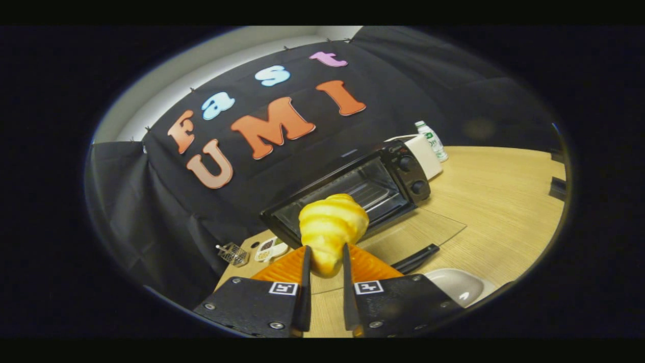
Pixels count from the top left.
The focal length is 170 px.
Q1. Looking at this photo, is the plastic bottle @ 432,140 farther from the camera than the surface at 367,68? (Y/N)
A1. N

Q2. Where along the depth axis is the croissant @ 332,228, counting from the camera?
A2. 14.8 centimeters, roughly.

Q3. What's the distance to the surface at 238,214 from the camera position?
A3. About 84.8 centimeters.

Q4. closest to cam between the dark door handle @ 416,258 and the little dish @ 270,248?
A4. Going with the dark door handle.

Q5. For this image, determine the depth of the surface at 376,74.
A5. Approximately 73.6 centimeters.

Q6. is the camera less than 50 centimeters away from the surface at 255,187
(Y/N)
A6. N

